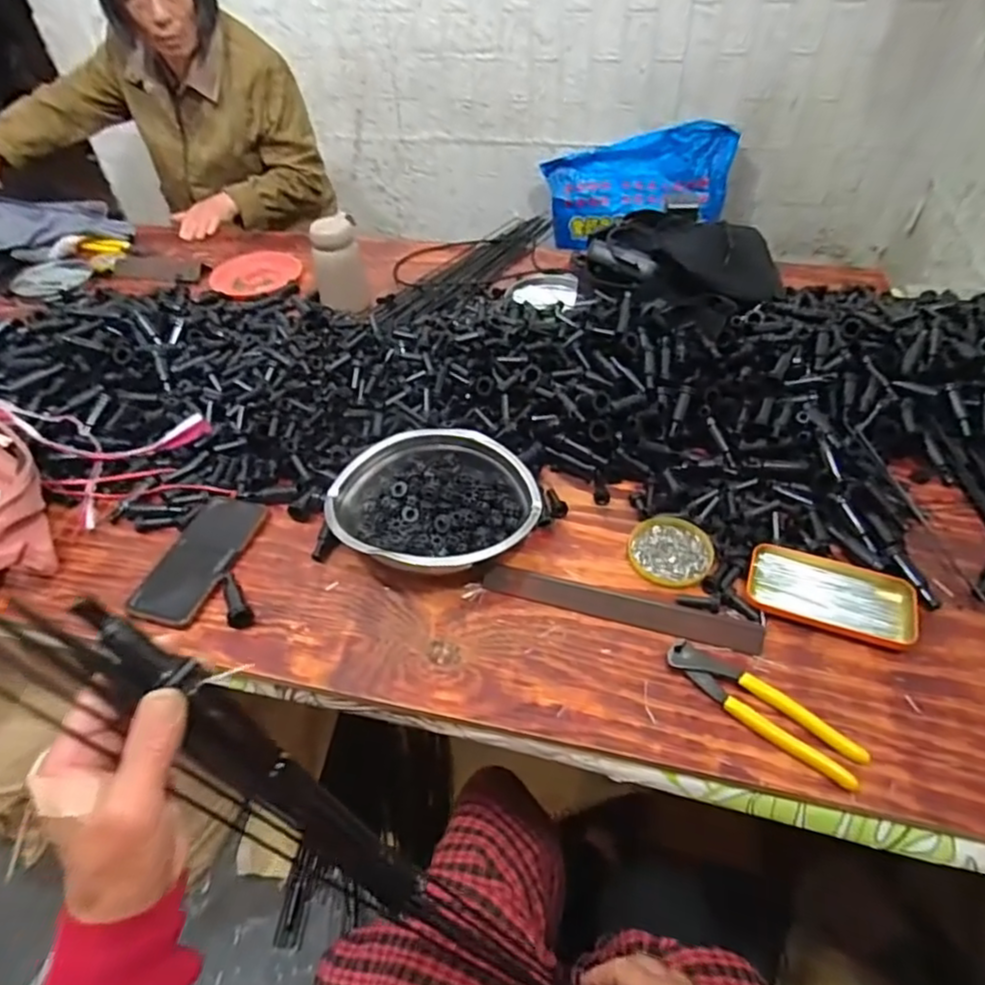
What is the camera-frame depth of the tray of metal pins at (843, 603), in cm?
59.0
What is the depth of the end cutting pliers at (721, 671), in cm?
51.7
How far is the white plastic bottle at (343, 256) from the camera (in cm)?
103.7
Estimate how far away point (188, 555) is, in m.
0.659
